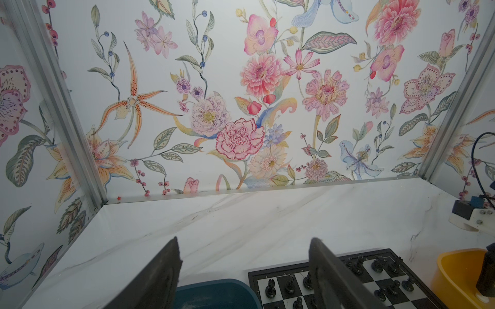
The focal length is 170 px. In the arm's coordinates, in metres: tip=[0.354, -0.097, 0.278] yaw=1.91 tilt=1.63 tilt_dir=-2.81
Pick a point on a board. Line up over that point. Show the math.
Board: at (420, 298)
Going straight down, the gripper lands: below the image
Error right in the image ~ 0.309 m
Error up in the image ~ 0.107 m
Image right, in the arm's axes = (cos(yaw), sin(yaw)) = (cos(1.91), sin(1.91)) = (-0.333, 0.943)
Image up, in the arm's axes = (-sin(yaw), cos(yaw)) = (-0.943, -0.333)
Move = error right * image right + error up * image up = 0.309 * (-0.333, 0.943) + 0.107 * (-0.943, -0.333) = (-0.204, 0.256) m
Goal = tip + move = (0.354, -0.097) + (-0.204, 0.256) = (0.150, 0.159) m
Length of the move = sqrt((-0.204)**2 + 0.256**2) = 0.327 m
Lined up before the move (within 0.02 m)? 0.327 >= 0.02, so no
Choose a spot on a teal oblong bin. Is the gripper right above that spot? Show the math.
Teal oblong bin: at (225, 293)
Going straight down, the gripper lands: below the image
Error right in the image ~ -0.022 m
Error up in the image ~ 0.104 m
Image right, in the arm's axes = (cos(yaw), sin(yaw)) = (cos(1.91), sin(1.91)) = (-0.333, 0.943)
Image up, in the arm's axes = (-sin(yaw), cos(yaw)) = (-0.943, -0.333)
Move = error right * image right + error up * image up = -0.022 * (-0.333, 0.943) + 0.104 * (-0.943, -0.333) = (-0.091, -0.055) m
Goal = tip + move = (0.354, -0.097) + (-0.091, -0.055) = (0.263, -0.152) m
Length of the move = sqrt((-0.091)**2 + (-0.055)**2) = 0.106 m
Lined up (within 0.02 m)? 0.106 >= 0.02, so no
